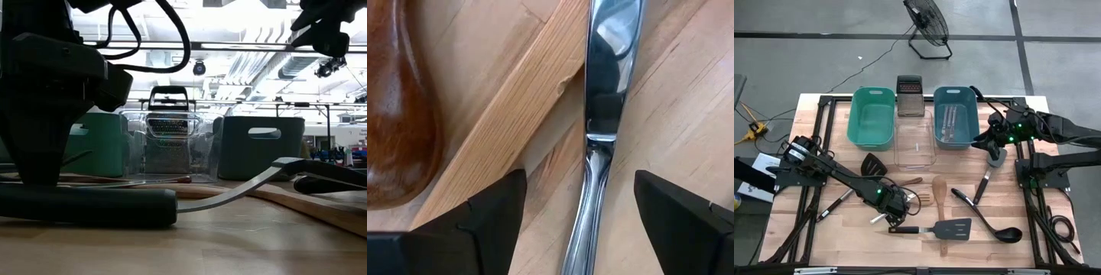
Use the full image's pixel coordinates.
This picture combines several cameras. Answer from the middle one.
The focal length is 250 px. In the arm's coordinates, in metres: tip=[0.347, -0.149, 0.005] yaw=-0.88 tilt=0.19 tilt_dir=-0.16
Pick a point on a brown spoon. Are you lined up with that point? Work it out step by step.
Brown spoon: at (367, 107)
Where the gripper would land: (578, 182)
Offset right in the picture ≈ -0.075 m
Offset up in the picture ≈ 0.036 m
Picture right, in the arm's axes = (cos(yaw), sin(yaw)) = (cos(-0.88), sin(-0.88)) = (0.637, -0.771)
Picture up, in the arm's axes = (-sin(yaw), cos(yaw)) = (0.771, 0.637)
Move = offset right × picture right + offset up × picture up = -0.075 × (0.637, -0.771) + 0.036 × (0.771, 0.637) = (-0.020, 0.081) m
New position = tip + move = (0.347, -0.149) + (-0.020, 0.081) = (0.327, -0.068) m
Length of the move = √((-0.020)² + 0.081²) = 0.083 m
Lined up (within 0.02 m)? 0.083 ≥ 0.02, so no
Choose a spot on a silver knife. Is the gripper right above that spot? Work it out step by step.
Silver knife: at (604, 114)
Where the gripper would land: (578, 182)
Offset right in the picture ≈ 0.004 m
Offset up in the picture ≈ 0.033 m
Picture right, in the arm's axes = (cos(yaw), sin(yaw)) = (cos(-0.88), sin(-0.88)) = (0.637, -0.771)
Picture up, in the arm's axes = (-sin(yaw), cos(yaw)) = (0.771, 0.637)
Move = offset right × picture right + offset up × picture up = 0.004 × (0.637, -0.771) + 0.033 × (0.771, 0.637) = (0.028, 0.018) m
New position = tip + move = (0.347, -0.149) + (0.028, 0.018) = (0.375, -0.131) m
Length of the move = √(0.028² + 0.018²) = 0.033 m
Lined up (within 0.02 m)? 0.033 ≥ 0.02, so no
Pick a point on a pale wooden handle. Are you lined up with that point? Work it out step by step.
Pale wooden handle: at (508, 131)
Where the gripper would land: (578, 182)
Offset right in the picture ≈ -0.029 m
Offset up in the picture ≈ 0.026 m
Picture right, in the arm's axes = (cos(yaw), sin(yaw)) = (cos(-0.88), sin(-0.88)) = (0.637, -0.771)
Picture up, in the arm's axes = (-sin(yaw), cos(yaw)) = (0.771, 0.637)
Move = offset right × picture right + offset up × picture up = -0.029 × (0.637, -0.771) + 0.026 × (0.771, 0.637) = (0.002, 0.039) m
New position = tip + move = (0.347, -0.149) + (0.002, 0.039) = (0.349, -0.110) m
Length of the move = √(0.002² + 0.039²) = 0.039 m
Lined up (within 0.02 m)? 0.039 ≥ 0.02, so no
